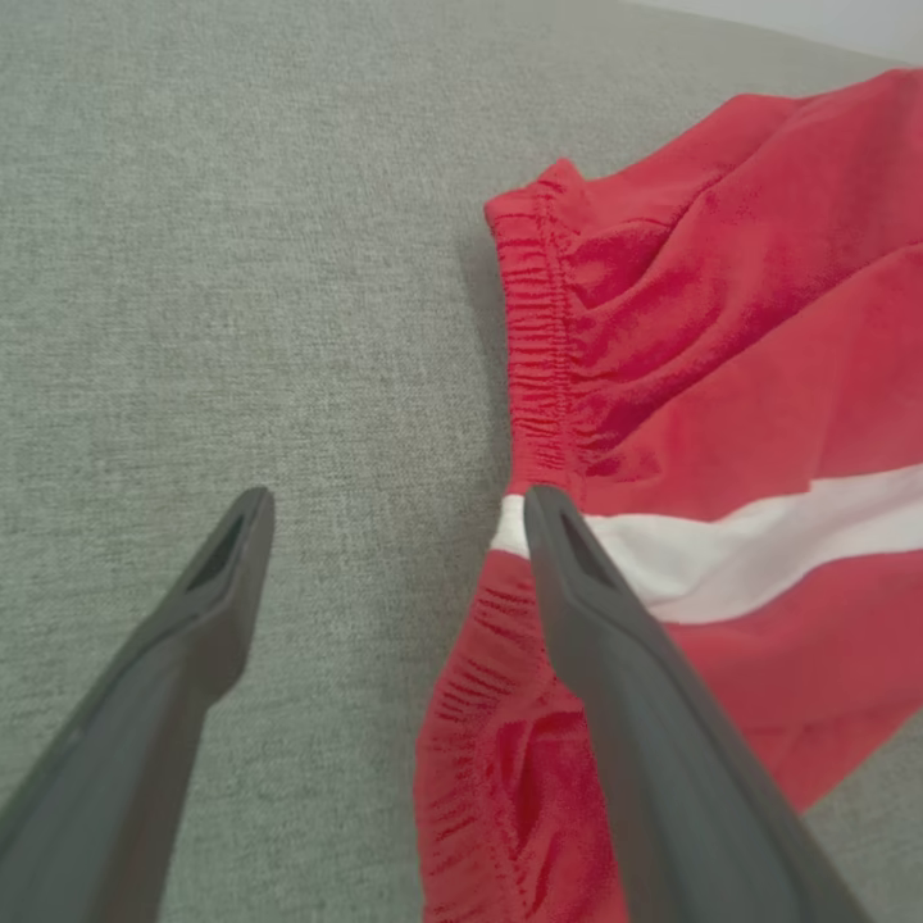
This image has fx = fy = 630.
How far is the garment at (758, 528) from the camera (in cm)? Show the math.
Actual span: about 18.1 cm
Opposite edges: (548, 170), (883, 740)
Span in the image = sqrt((883 - 548)^2 + (740 - 170)^2) = 661 px
Distance from the camera = focal length * actual span / span in the image = 630 * 18.1 / 661 = 17.3 cm
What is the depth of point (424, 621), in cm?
14.9
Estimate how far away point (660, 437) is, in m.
0.157
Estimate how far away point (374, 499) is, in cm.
15.6
